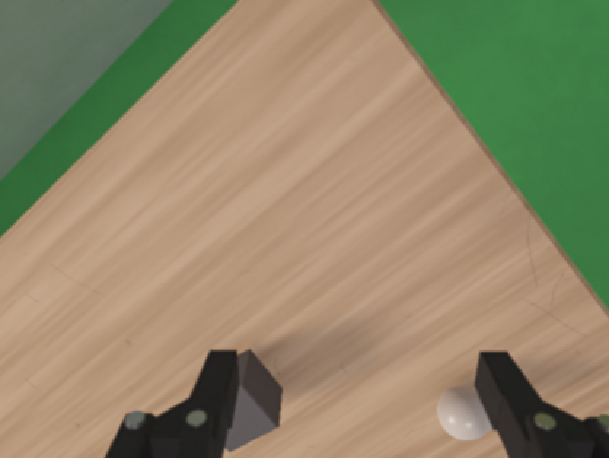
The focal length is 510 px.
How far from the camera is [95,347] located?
0.210m

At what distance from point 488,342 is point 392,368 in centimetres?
4.0

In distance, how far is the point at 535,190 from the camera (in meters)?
1.026

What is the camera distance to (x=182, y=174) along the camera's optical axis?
182mm

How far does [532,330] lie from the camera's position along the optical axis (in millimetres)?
203

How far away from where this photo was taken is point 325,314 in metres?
0.202

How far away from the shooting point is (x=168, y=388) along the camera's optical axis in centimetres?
21.7

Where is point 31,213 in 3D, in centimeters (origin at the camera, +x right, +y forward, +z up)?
(-10.2, 18.8, 0.6)

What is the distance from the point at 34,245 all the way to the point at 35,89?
0.638m

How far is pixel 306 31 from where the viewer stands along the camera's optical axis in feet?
0.537

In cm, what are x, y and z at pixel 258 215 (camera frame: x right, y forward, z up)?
(-1.7, 18.7, 0.5)

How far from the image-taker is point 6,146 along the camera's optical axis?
0.857 meters

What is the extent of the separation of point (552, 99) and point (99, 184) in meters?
0.973

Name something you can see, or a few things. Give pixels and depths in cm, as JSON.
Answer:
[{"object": "bulb", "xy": [462, 413], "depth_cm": 19.6}, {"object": "block", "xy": [254, 403], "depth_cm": 18.9}]
